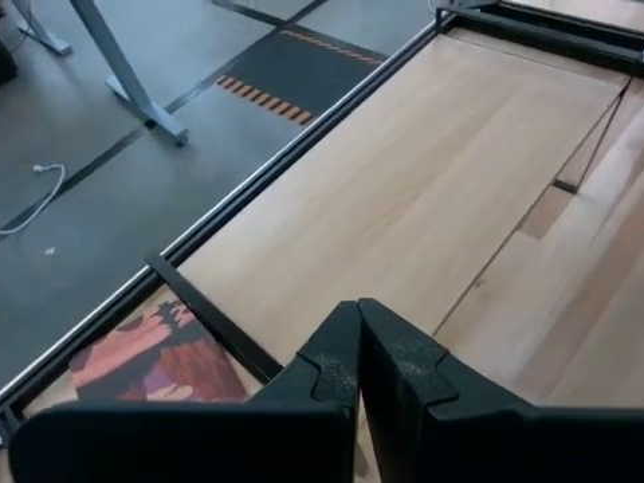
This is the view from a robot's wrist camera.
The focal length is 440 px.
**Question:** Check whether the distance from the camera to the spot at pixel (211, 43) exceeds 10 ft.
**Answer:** No.

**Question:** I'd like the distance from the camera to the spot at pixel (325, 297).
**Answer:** 1.1 ft.

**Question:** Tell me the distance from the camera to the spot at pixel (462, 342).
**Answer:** 1.5 ft.

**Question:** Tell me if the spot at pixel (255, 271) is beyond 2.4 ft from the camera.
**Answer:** No.

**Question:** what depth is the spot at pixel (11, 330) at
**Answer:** 4.9 ft.

